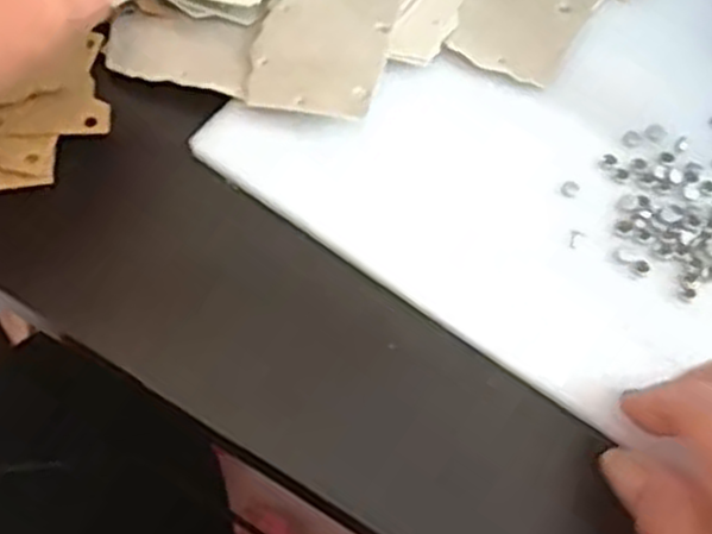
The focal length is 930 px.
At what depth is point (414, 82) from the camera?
387 millimetres

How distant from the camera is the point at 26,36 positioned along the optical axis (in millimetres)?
288

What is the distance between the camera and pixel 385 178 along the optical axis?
37.0 centimetres

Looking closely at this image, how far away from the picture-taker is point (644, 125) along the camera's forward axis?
15.63 inches

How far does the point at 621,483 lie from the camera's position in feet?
0.986

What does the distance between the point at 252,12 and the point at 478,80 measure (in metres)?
0.101

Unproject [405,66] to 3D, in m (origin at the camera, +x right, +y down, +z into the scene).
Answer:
(0.021, -0.083, 0.388)

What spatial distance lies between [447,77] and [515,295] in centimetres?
10.0

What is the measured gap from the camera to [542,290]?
0.354m

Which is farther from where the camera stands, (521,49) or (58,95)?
(521,49)

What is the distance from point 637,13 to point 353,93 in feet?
0.498

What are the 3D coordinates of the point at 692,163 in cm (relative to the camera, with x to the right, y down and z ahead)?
(13.8, -4.2, 38.9)

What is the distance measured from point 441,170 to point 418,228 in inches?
1.09

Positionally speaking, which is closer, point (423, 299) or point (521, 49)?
point (423, 299)

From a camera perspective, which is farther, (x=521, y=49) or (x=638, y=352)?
(x=521, y=49)

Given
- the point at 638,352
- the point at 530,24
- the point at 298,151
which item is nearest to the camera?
the point at 638,352

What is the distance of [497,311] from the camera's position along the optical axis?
35.0 cm

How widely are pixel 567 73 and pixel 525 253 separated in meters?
0.094

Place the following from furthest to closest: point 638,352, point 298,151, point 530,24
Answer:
point 530,24
point 298,151
point 638,352

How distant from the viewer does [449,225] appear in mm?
365

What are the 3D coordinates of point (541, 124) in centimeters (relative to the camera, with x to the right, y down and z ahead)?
(7.7, -5.9, 39.1)

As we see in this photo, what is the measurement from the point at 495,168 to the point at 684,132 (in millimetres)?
85

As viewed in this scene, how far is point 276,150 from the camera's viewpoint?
0.374m
